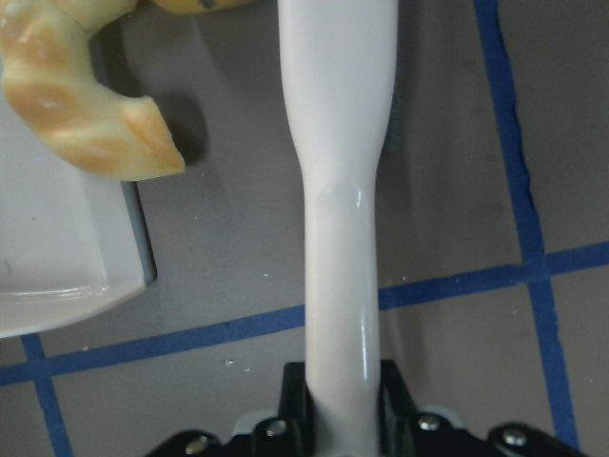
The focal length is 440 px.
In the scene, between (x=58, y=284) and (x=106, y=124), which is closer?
(x=106, y=124)

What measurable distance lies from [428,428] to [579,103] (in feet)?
0.49

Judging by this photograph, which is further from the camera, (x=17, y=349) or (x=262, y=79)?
(x=17, y=349)

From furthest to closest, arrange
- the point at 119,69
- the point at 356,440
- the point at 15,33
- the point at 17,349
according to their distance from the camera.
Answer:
the point at 17,349, the point at 119,69, the point at 15,33, the point at 356,440

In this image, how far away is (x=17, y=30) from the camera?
0.17 m

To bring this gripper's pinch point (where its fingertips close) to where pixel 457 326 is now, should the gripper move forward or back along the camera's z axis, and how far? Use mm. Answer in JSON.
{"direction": "forward", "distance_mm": 36}

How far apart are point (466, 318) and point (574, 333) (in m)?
0.05

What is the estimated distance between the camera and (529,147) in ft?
0.61

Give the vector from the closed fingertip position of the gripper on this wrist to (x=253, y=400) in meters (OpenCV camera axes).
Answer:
(-0.037, 0.023, 0.048)

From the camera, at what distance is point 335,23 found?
144mm

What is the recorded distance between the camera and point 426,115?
0.19 meters

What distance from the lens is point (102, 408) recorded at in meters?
0.22

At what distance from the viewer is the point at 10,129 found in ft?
0.67

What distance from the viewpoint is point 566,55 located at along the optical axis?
18.0cm

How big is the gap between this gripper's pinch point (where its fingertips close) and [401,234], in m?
0.07

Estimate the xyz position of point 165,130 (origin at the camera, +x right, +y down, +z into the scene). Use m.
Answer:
(-0.056, -0.039, 0.176)

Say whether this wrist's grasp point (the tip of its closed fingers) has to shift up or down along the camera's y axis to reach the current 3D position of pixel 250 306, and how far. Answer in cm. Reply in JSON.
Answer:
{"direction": "up", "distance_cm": 2.3}

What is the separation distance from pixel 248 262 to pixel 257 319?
27 mm

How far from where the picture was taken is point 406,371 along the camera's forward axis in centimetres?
20.0

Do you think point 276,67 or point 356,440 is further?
point 276,67

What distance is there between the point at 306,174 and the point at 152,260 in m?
0.10

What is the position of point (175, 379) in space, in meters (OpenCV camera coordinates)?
(-0.062, 0.071, 0.211)

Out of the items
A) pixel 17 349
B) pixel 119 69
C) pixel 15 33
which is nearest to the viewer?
pixel 15 33

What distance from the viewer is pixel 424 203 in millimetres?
192

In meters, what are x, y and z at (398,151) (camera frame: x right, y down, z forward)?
(0.040, -0.034, 0.190)

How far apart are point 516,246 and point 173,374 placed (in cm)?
16.7
